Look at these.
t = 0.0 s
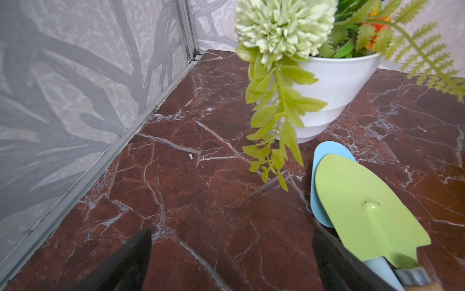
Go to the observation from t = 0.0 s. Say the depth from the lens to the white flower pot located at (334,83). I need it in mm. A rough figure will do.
133 mm
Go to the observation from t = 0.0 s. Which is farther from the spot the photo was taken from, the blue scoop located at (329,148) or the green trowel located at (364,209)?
the blue scoop
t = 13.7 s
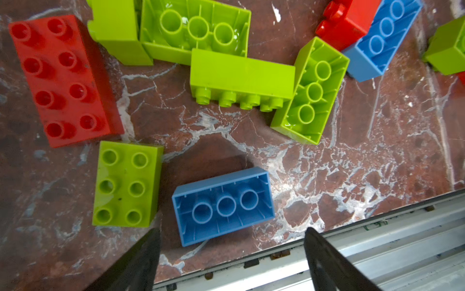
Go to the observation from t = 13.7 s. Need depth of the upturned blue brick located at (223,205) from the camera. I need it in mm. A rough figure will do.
117 mm
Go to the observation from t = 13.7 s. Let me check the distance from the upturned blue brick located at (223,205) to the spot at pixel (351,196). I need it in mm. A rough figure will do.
124 mm
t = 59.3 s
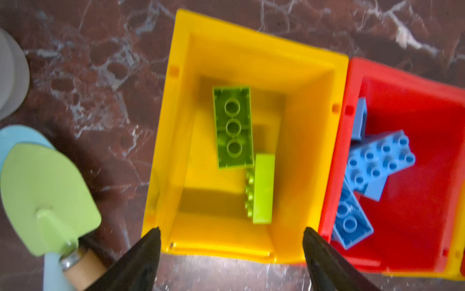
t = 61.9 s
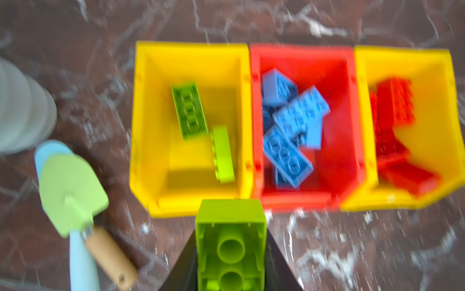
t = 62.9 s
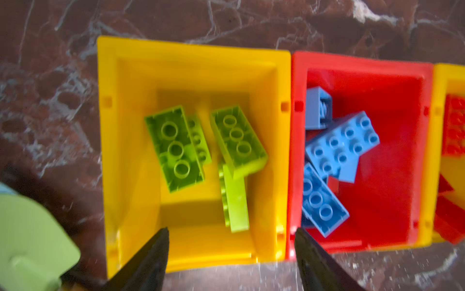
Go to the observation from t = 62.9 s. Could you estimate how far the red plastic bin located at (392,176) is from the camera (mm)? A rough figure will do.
152 mm
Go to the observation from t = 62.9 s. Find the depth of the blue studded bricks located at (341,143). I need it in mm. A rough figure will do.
154 mm
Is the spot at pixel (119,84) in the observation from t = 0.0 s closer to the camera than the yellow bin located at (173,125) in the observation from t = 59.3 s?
no
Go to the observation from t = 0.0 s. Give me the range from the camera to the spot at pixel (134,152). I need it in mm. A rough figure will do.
226 mm
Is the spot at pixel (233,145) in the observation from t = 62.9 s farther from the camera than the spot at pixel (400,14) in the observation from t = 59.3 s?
no
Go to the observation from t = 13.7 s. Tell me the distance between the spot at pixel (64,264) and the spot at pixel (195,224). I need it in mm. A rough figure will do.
94 mm
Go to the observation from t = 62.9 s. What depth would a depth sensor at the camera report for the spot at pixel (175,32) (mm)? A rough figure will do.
170 mm
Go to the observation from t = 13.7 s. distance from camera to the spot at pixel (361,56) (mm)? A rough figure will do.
123 mm
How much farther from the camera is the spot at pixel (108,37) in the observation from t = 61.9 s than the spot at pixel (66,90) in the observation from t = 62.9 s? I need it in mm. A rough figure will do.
91 mm
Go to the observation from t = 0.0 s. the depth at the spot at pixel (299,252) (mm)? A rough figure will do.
150 mm
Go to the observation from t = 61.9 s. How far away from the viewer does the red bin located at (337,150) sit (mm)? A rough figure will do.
204 mm
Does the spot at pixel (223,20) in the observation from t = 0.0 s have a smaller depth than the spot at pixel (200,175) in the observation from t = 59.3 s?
no
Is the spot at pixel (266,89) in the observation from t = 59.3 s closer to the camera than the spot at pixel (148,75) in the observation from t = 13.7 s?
no
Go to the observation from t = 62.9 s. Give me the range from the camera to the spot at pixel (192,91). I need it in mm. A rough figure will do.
175 mm
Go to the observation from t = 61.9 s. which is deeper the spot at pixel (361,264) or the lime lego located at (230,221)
the spot at pixel (361,264)
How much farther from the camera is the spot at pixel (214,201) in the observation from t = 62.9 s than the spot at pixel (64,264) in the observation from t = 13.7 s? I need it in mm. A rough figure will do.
76 mm
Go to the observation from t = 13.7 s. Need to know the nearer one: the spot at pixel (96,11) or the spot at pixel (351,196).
the spot at pixel (96,11)
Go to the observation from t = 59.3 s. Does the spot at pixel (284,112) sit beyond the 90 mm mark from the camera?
yes
